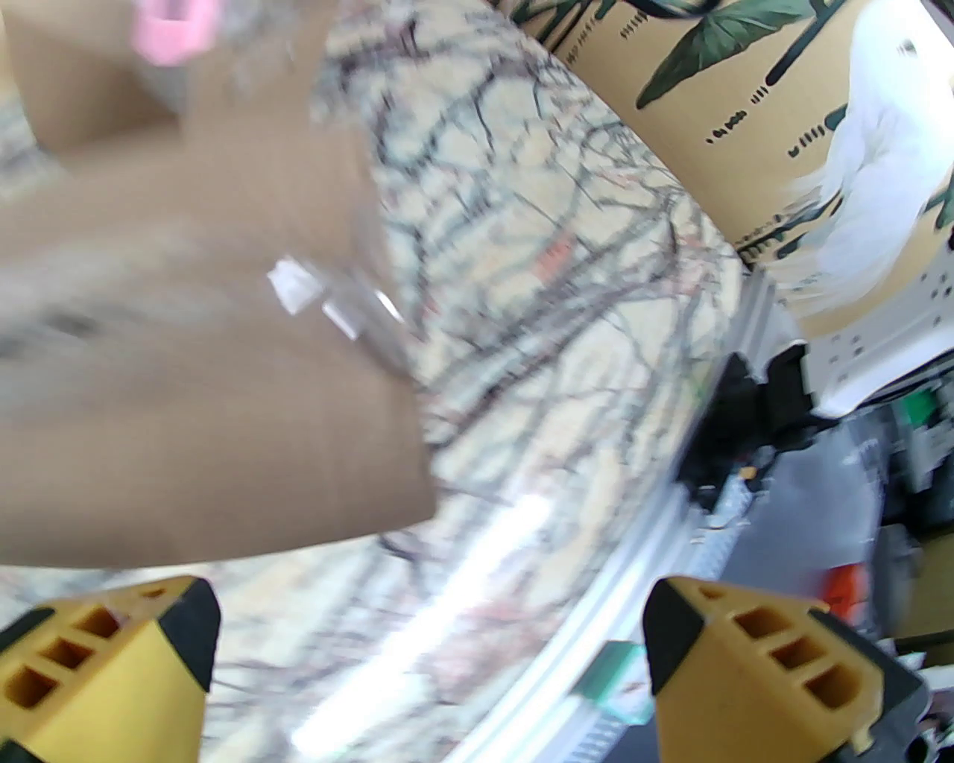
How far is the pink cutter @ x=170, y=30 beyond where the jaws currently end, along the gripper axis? About 7.8 centimetres.
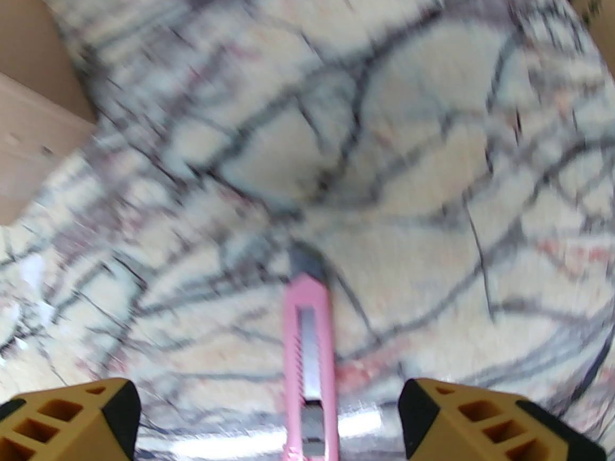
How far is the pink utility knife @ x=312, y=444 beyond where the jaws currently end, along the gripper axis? About 2.8 centimetres.
